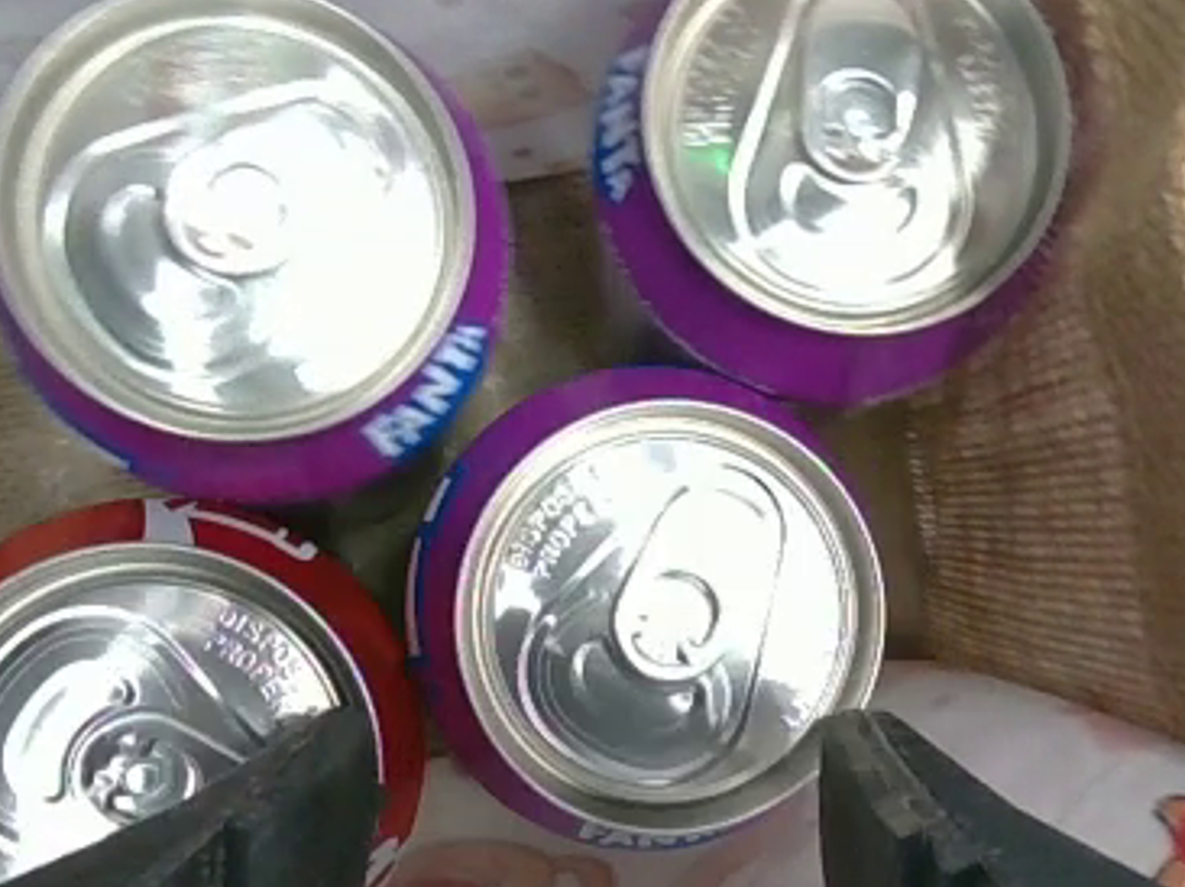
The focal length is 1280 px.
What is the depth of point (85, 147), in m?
0.141
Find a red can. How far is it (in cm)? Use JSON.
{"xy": [127, 642], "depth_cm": 14.5}
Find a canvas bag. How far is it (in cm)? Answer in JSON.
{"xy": [1076, 509], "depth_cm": 17.2}
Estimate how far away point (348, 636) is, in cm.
16.2
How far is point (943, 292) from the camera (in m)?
0.160
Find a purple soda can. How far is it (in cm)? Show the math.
Position in the image: (250, 237)
Edge pixels: (97, 445), (379, 38)
Apparent span = √((379 - 97)² + (445 - 38)²) = 495 px
Actual span ≈ 5.9 cm
Distance from the camera = focal length · actual span / apparent span = 1280 · 5.9 / 495 = 15.3 cm
